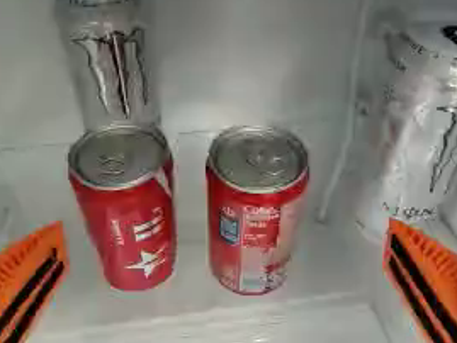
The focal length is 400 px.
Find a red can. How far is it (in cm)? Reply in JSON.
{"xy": [121, 163], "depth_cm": 21.6}
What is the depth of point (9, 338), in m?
0.14
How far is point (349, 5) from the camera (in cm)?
35.3
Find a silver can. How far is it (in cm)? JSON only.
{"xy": [97, 2], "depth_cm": 25.4}
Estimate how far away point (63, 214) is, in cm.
45.1
